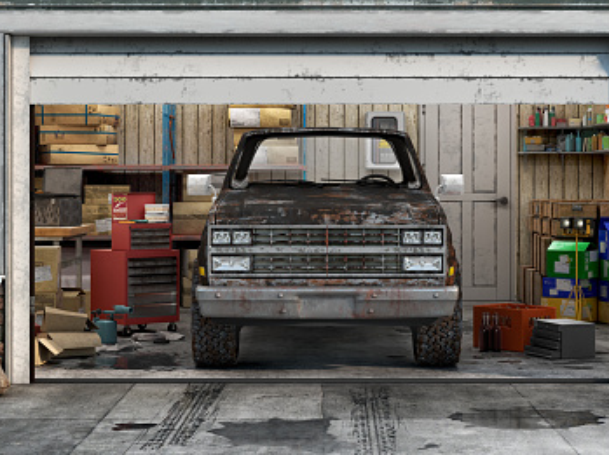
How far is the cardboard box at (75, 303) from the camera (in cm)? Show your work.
Endpoints: (57, 305), (90, 312)
Physical span ≈ 33.1 cm
Span in the image = √((90 - 57)² + (312 - 305)²) = 34 px
Focal length ≈ 1060 px
Distance = focal length · physical span / span in the image = 1060 · 33.1 / 34 = 1031.9 cm
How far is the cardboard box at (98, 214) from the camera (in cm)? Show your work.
Endpoints: (81, 213), (110, 213)
Physical span ≈ 33.7 cm
Span in the image = 110 - 81 = 29 px
Distance = focal length · physical span / span in the image = 1060 · 33.7 / 29 = 1231.8 cm
